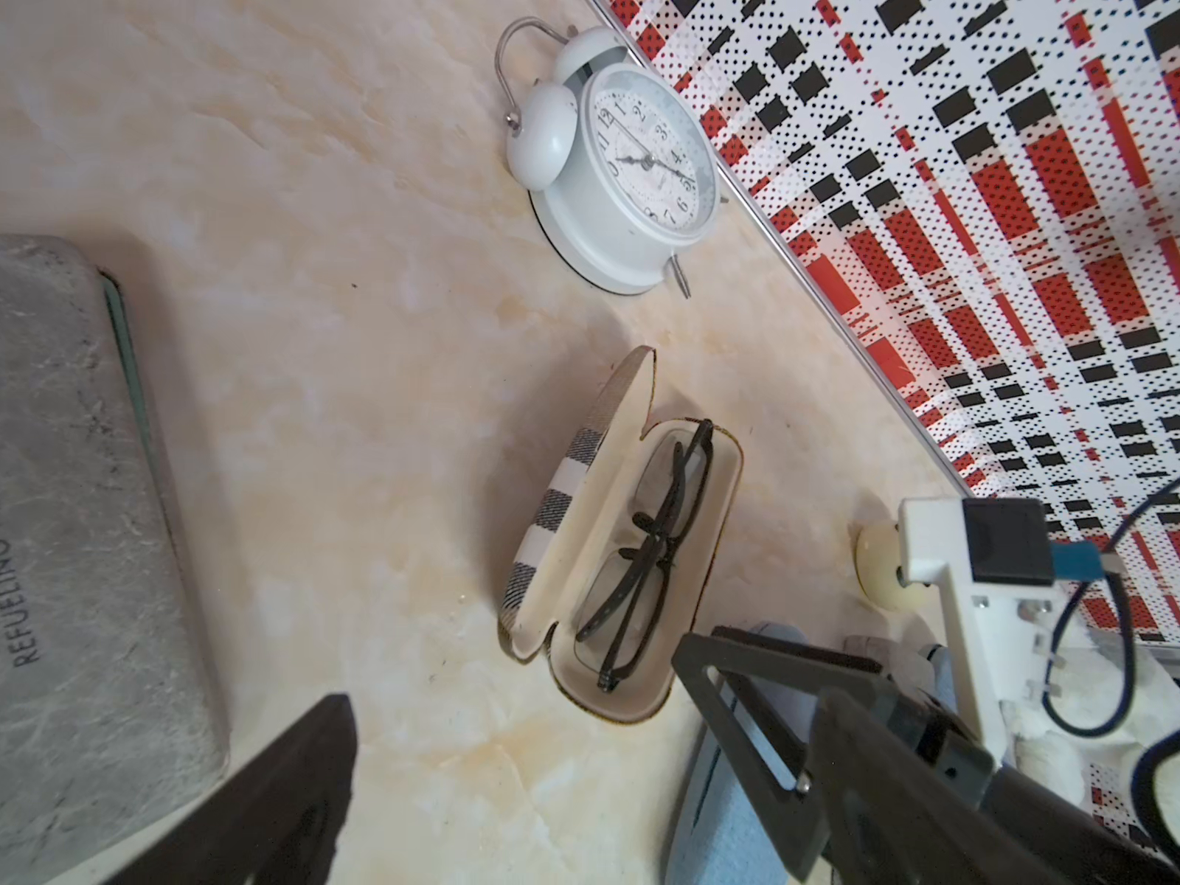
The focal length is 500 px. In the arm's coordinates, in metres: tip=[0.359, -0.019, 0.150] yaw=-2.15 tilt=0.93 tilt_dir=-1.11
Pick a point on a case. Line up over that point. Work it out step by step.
Case: pixel (599, 447)
Where the gripper would land: (388, 654)
Gap right in the picture ≈ 0.069 m
Gap up in the picture ≈ 0.081 m
Picture right, in the arm's axes = (cos(yaw), sin(yaw)) = (cos(-2.15), sin(-2.15)) = (-0.547, -0.837)
Picture up, in the arm's axes = (-sin(yaw), cos(yaw)) = (0.837, -0.547)
Move = gap right × picture right + gap up × picture up = 0.069 × (-0.547, -0.837) + 0.081 × (0.837, -0.547) = (0.030, -0.102) m
New position = tip + move = (0.359, -0.019) + (0.030, -0.102) = (0.389, -0.121) m
Length of the move = √(0.030² + (-0.102)²) = 0.106 m
Already lined up (within 0.02 m)? 0.106 ≥ 0.02, so no
